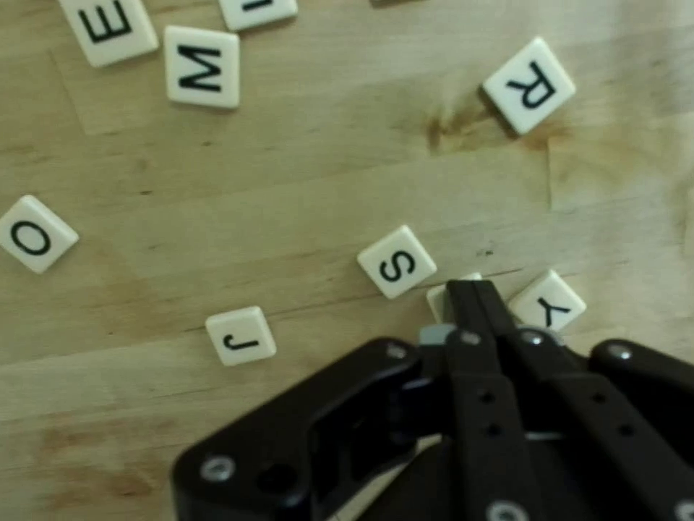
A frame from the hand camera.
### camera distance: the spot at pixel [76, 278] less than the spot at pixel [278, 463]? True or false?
false

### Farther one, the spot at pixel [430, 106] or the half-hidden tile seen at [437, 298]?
I think the half-hidden tile seen at [437, 298].

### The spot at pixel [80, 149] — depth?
The spot at pixel [80, 149] sits about 0.156 m away.

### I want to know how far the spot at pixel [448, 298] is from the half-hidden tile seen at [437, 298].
Roughly 0.014 m in a straight line.

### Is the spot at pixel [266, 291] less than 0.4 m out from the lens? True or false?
true

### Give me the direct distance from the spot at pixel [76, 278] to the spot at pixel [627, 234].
It comes to 0.176 m.

